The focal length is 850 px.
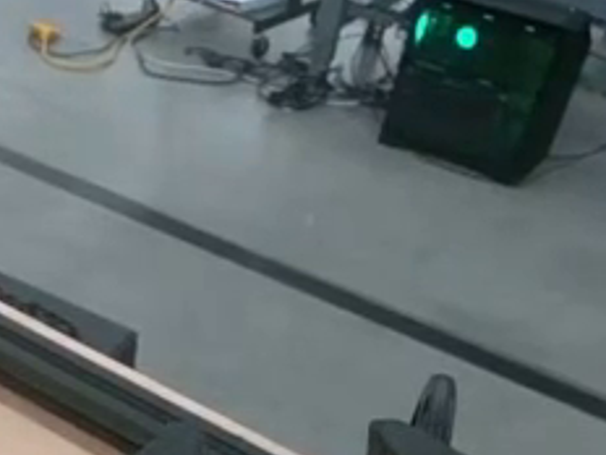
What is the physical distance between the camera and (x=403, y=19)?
2831mm

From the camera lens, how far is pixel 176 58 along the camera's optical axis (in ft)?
9.964

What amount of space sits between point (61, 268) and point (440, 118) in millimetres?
1298

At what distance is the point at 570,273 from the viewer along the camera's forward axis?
88.87 inches

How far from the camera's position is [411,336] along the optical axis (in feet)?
6.186

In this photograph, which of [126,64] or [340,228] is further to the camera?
[126,64]

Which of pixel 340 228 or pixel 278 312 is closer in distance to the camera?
pixel 278 312

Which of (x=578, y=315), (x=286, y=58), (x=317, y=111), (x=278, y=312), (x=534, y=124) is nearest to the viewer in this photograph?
(x=278, y=312)

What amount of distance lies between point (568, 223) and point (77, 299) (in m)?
1.425

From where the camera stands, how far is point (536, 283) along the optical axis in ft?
7.136

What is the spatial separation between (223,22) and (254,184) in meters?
1.304

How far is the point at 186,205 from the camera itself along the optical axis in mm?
2186

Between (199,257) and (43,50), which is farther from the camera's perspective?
(43,50)

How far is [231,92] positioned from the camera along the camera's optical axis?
2.856 meters

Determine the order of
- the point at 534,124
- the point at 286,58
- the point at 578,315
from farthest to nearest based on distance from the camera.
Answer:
the point at 286,58 → the point at 534,124 → the point at 578,315

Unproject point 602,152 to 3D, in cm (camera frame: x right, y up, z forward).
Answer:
(98.0, 23.9, 298.5)

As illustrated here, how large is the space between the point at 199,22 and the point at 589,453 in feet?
7.650

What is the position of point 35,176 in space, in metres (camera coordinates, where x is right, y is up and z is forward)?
(-0.699, 0.133, 2.165)

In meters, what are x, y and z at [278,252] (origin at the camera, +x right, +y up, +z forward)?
(-0.067, -0.063, 2.082)

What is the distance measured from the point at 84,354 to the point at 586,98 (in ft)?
10.539

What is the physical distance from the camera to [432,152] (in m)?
2.686

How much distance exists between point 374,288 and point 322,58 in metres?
1.171

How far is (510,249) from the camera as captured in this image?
2.309 m
